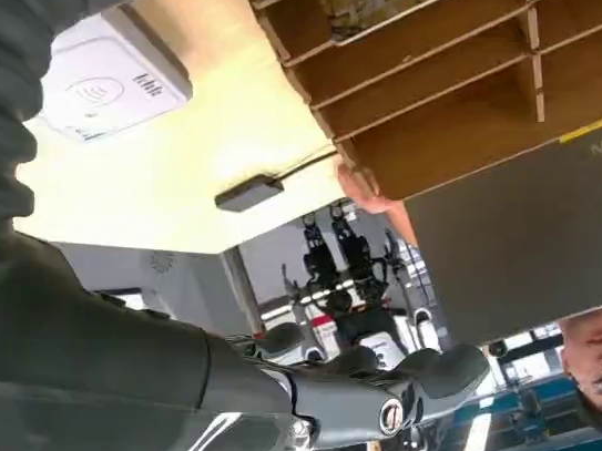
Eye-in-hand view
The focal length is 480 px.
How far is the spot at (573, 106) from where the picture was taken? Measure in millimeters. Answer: 247 millimeters
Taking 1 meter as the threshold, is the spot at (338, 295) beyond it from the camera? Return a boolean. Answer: true
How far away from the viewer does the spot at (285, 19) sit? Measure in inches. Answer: 7.8 inches
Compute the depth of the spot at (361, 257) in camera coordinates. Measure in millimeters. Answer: 2571 millimeters
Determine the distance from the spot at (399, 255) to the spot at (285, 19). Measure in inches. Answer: 96.1 inches
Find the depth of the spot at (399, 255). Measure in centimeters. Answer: 256.3 centimeters
